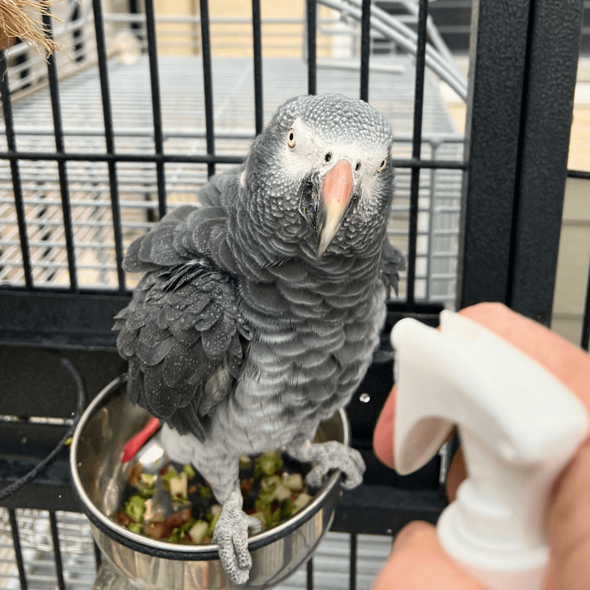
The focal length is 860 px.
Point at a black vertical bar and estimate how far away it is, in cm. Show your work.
Pixel: (59, 149)
Opposite edges: (48, 8), (74, 291)
Size in pixels = √((74 − 48)² + (291 − 8)²) = 284 px
Real size ≈ 15.3 cm
Distance from the camera = focal length × real size ÷ size in pixels = 860 × 15.3 ÷ 284 = 46.3 cm
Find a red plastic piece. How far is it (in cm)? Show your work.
Pixel: (139, 440)
Opposite edges: (121, 462), (157, 419)
Size in pixels = √((157 − 121)² + (462 − 419)²) = 56 px
Real size ≈ 3.2 cm
Distance from the camera = focal length × real size ÷ size in pixels = 860 × 3.2 ÷ 56 = 49.1 cm
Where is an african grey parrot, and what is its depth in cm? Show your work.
Pixel: (266, 303)
Opposite edges: (220, 558), (334, 94)
Size in pixels = √((334 − 220)² + (558 − 94)²) = 478 px
Real size ≈ 22.1 cm
Distance from the camera = focal length × real size ÷ size in pixels = 860 × 22.1 ÷ 478 = 39.8 cm
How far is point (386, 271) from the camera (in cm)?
44.4
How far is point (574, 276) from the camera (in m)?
0.480
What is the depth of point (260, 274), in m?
0.389
